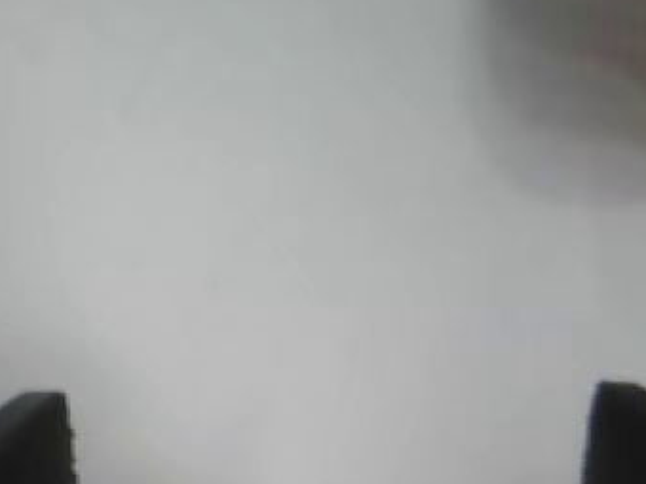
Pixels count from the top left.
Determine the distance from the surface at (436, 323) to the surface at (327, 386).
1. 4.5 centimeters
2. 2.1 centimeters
1. 4.5 centimeters

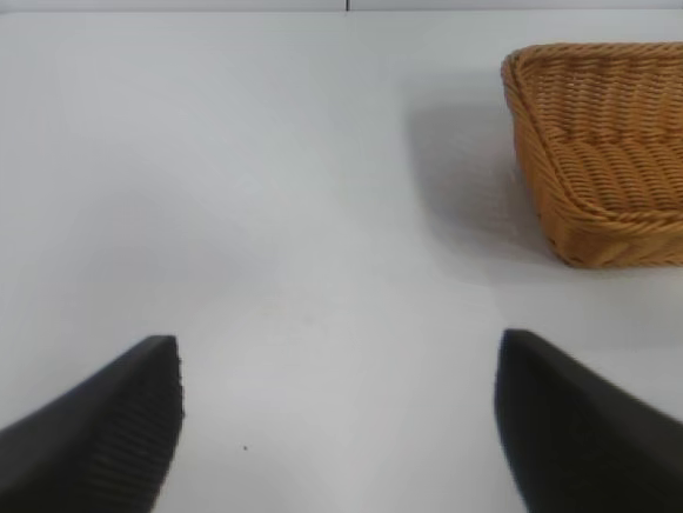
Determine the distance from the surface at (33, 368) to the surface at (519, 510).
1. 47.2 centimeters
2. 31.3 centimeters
2. 31.3 centimeters

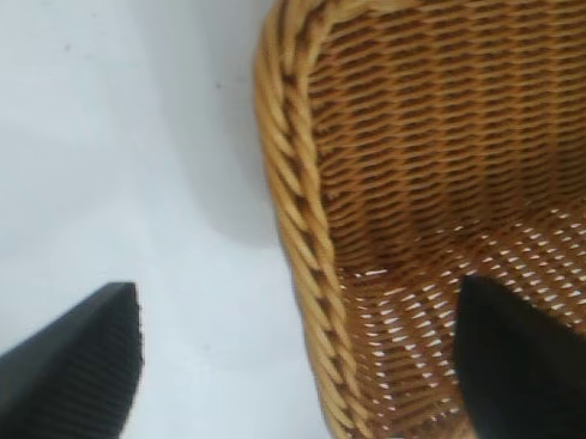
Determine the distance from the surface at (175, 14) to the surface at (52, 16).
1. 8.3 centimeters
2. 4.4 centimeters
2. 4.4 centimeters

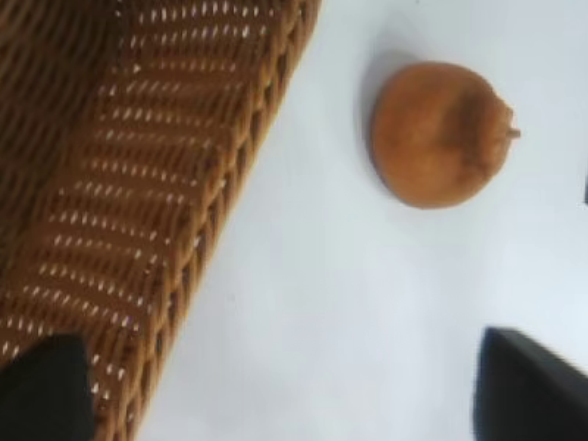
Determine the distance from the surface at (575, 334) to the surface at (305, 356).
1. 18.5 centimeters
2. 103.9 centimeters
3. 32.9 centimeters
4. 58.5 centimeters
3. 32.9 centimeters

